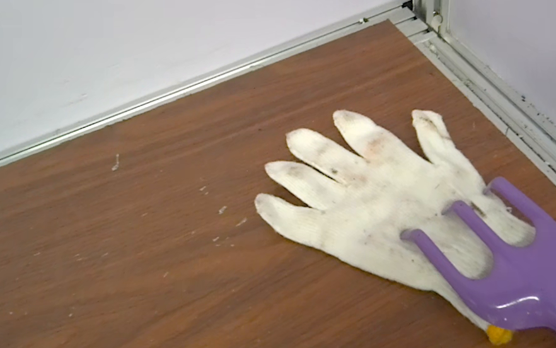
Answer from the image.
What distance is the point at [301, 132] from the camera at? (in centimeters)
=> It's 36.7 cm away.
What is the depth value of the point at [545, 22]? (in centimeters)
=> It's 35.4 cm away.
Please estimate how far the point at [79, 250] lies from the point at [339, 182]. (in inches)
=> Roughly 8.3 in.
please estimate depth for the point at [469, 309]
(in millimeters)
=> About 232 mm from the camera.
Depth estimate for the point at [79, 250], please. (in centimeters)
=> The depth is 34.3 cm.
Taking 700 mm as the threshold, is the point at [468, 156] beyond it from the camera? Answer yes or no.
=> No.
